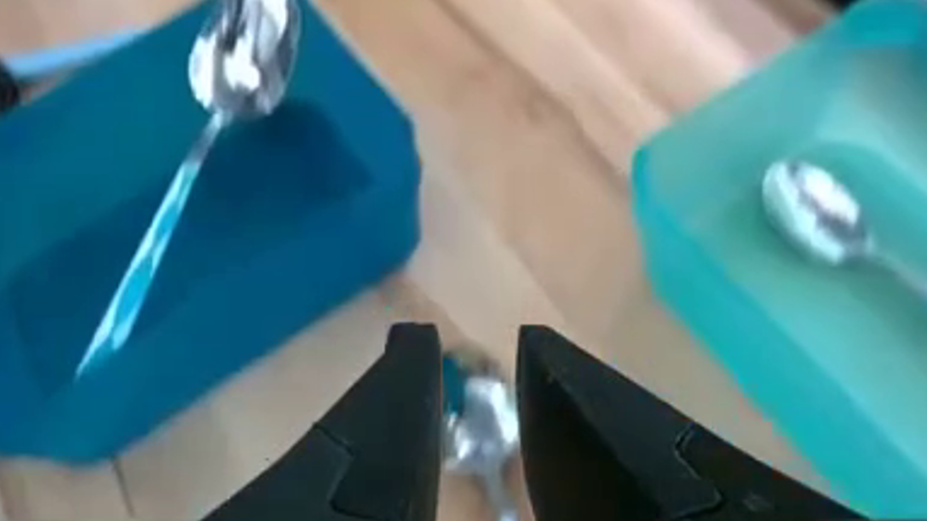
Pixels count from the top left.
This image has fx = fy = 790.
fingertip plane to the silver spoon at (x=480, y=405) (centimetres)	14.2
